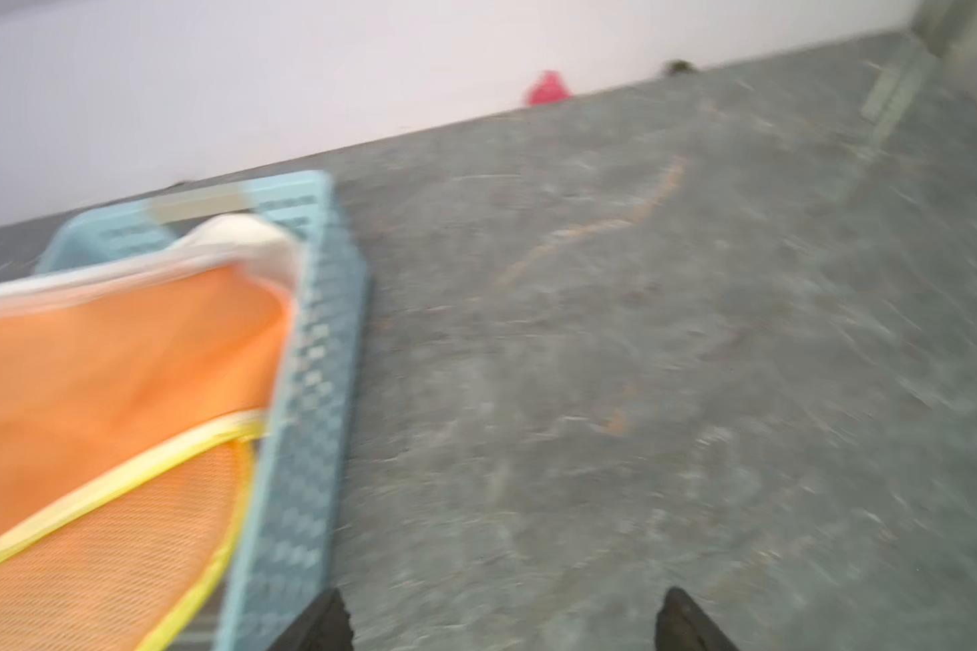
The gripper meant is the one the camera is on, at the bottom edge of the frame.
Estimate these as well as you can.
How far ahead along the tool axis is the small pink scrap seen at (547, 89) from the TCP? 16.1 inches
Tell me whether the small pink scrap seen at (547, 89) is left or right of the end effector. right
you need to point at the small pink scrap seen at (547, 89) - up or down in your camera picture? up
